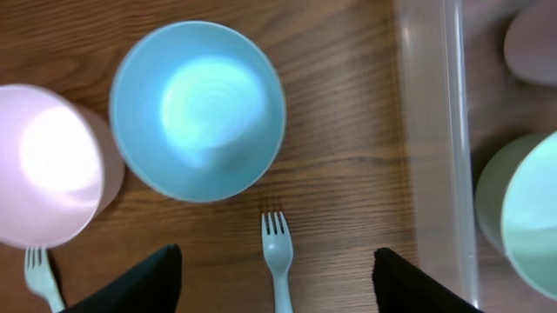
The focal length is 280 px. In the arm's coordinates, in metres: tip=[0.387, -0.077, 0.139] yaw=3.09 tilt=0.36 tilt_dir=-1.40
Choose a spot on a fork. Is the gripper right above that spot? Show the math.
Fork: at (275, 233)
Going straight down, the gripper lands at: (292, 180)
Error right in the image ≈ -0.014 m
Error up in the image ≈ -0.047 m
Image right, in the arm's axes = (cos(yaw), sin(yaw)) = (cos(3.09), sin(3.09)) = (-0.999, 0.052)
Image up, in the arm's axes = (-sin(yaw), cos(yaw)) = (-0.052, -0.999)
Move = error right × image right + error up × image up = -0.014 × (-0.999, 0.052) + (-0.047) × (-0.052, -0.999) = (0.016, 0.046) m
Goal = tip + move = (0.387, -0.077) + (0.016, 0.046) = (0.403, -0.031) m
Length of the move = √(0.016² + 0.046²) = 0.049 m
Lined up (within 0.02 m)? 0.049 ≥ 0.02, so no
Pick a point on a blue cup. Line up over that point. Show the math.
Blue cup: at (197, 107)
Going straight down, the gripper lands at: (292, 180)
Error right in the image ≈ -0.079 m
Error up in the image ≈ 0.059 m
Image right, in the arm's axes = (cos(yaw), sin(yaw)) = (cos(3.09), sin(3.09)) = (-0.999, 0.052)
Image up, in the arm's axes = (-sin(yaw), cos(yaw)) = (-0.052, -0.999)
Move = error right × image right + error up × image up = -0.079 × (-0.999, 0.052) + 0.059 × (-0.052, -0.999) = (0.076, -0.063) m
Goal = tip + move = (0.387, -0.077) + (0.076, -0.063) = (0.463, -0.140) m
Length of the move = √(0.076² + (-0.063)²) = 0.099 m
Lined up before moving (within 0.02 m)? 0.099 ≥ 0.02, so no
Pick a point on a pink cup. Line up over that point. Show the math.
Pink cup: at (61, 159)
Going straight down, the gripper lands at: (292, 180)
Error right in the image ≈ -0.207 m
Error up in the image ≈ 0.013 m
Image right, in the arm's axes = (cos(yaw), sin(yaw)) = (cos(3.09), sin(3.09)) = (-0.999, 0.052)
Image up, in the arm's axes = (-sin(yaw), cos(yaw)) = (-0.052, -0.999)
Move = error right × image right + error up × image up = -0.207 × (-0.999, 0.052) + 0.013 × (-0.052, -0.999) = (0.206, -0.024) m
Goal = tip + move = (0.387, -0.077) + (0.206, -0.024) = (0.593, -0.101) m
Length of the move = √(0.206² + (-0.024)²) = 0.207 m
Lined up before moving (within 0.02 m)? 0.207 ≥ 0.02, so no
